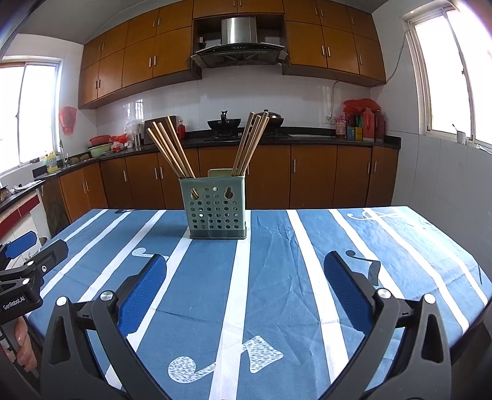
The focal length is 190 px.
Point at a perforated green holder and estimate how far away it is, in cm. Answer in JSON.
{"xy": [214, 202], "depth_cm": 38.8}
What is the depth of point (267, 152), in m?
1.503
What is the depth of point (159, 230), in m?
0.460
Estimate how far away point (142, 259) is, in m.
0.343
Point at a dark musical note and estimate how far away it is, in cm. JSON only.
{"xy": [373, 272], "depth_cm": 27.7}
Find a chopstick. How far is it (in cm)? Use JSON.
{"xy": [251, 114], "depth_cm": 28.6}
